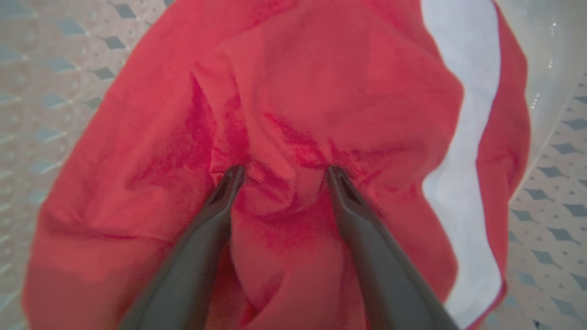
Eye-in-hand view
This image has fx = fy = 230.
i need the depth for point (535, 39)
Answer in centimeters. 10.2 cm
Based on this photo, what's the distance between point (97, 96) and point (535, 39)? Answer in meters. 0.200 m
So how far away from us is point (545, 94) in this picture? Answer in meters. 0.104 m
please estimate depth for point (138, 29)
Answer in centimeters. 9.1 cm
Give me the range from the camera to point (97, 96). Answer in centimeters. 8.7 cm
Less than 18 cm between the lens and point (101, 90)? Yes
